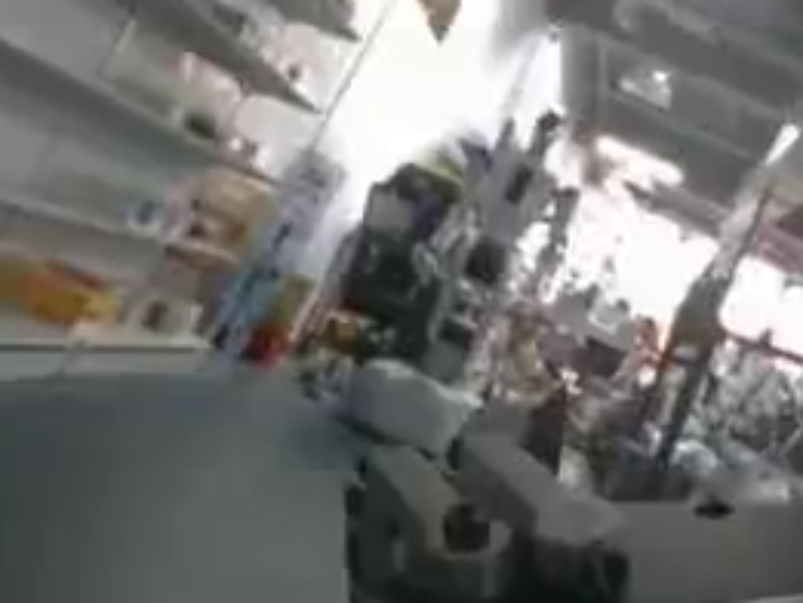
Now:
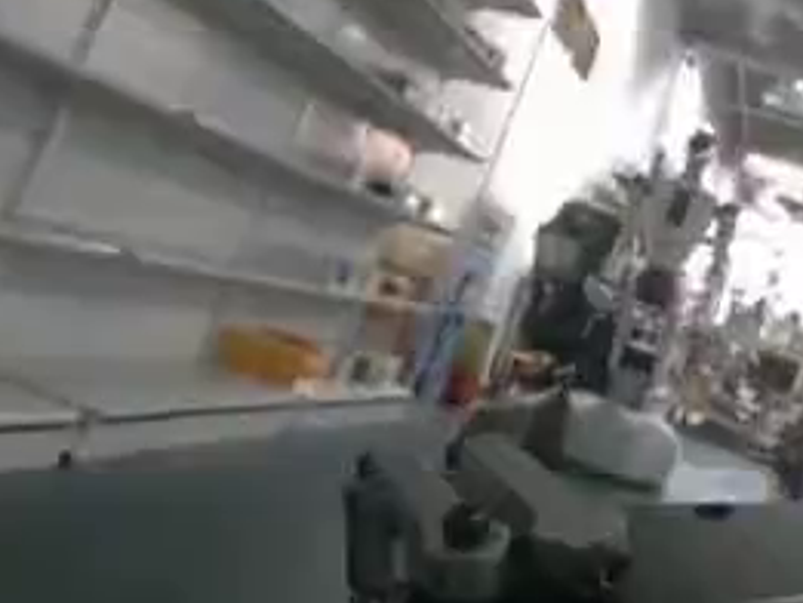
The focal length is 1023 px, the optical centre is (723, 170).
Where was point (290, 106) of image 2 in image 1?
[106, 28]
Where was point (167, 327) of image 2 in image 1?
out of view
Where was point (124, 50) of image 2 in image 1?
out of view
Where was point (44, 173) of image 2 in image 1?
out of view
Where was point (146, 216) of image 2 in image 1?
out of view
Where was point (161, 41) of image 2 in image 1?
out of view
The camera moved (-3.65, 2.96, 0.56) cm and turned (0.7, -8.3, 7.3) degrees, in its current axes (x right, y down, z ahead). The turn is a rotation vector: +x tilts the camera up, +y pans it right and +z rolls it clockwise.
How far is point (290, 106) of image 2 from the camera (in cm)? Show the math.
In image 1: (106, 28)
Lens distortion: small
Corrected for the turn = (106, 28) rotated by (-0.7, 8.3, -7.3) degrees = (282, 115)
Parallax in y = 115 - 106 = 9 px, too small to triangulate
Depth ≈ 324.8 cm
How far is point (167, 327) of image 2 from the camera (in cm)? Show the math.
In image 1: out of view, so can't triangulate
Depth ≈ 294.9 cm
